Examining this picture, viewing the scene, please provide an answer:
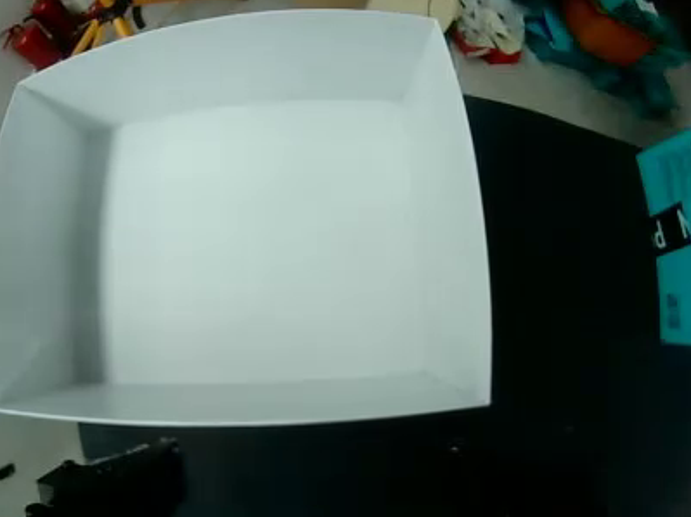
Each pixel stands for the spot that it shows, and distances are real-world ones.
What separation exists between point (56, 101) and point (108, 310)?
0.235m

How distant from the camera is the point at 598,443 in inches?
13.74

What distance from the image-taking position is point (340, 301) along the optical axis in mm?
343

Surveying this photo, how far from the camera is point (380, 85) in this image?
1.149 feet

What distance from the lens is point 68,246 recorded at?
0.315 m

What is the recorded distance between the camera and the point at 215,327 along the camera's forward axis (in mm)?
328

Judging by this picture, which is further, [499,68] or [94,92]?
[499,68]

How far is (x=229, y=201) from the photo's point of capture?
347 mm

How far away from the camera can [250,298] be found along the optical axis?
335 mm

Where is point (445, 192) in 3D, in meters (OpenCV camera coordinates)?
(0.077, -0.052, 0.273)

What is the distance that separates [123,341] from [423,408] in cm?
29.5

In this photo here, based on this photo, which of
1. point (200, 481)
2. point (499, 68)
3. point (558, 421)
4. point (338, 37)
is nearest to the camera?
point (338, 37)

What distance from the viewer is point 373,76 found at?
0.333 meters

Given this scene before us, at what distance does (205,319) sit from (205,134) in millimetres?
196

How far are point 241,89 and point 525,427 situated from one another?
1.542 feet

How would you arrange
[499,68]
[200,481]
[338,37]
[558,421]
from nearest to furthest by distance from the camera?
[338,37] < [200,481] < [558,421] < [499,68]

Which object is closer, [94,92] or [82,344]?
[94,92]

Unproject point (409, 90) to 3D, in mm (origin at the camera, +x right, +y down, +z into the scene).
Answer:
(68, -175, 347)

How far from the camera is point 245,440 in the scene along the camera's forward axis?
313 mm

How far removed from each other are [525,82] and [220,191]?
1.522 m

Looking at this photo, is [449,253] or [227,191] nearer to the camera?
[449,253]

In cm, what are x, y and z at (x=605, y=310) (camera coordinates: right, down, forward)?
(33.1, 4.9, 37.7)

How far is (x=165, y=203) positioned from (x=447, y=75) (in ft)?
0.942
